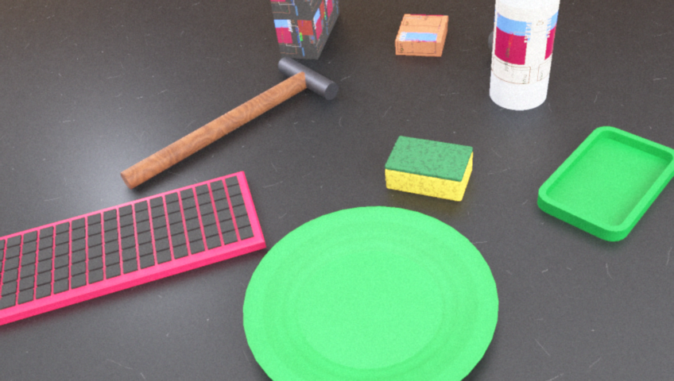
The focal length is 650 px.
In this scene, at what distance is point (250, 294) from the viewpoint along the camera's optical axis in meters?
0.67

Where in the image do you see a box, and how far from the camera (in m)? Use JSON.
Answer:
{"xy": [421, 35], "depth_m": 0.999}

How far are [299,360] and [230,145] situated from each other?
1.210ft

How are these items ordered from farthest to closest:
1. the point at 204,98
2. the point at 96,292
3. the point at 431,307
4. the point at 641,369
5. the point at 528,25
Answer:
1. the point at 204,98
2. the point at 528,25
3. the point at 96,292
4. the point at 431,307
5. the point at 641,369

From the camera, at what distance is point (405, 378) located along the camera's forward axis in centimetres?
59.5

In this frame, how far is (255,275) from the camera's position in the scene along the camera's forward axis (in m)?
0.69

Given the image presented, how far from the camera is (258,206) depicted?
797mm

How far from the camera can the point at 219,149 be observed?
2.910ft

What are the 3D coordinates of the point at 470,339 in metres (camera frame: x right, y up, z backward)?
(0.126, -0.140, -0.612)

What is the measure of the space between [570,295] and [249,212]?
367 mm

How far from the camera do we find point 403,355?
62.0 centimetres

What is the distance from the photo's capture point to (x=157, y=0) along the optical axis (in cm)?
124.3

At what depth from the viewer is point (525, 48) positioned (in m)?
0.82

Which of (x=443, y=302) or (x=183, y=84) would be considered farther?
(x=183, y=84)

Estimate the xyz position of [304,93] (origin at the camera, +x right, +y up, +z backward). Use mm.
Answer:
(-49, 144, -964)

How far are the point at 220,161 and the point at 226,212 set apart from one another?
0.12 meters

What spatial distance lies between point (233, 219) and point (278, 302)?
138mm

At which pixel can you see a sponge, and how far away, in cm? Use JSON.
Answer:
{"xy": [429, 167], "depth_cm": 76.0}

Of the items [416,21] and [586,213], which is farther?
[416,21]
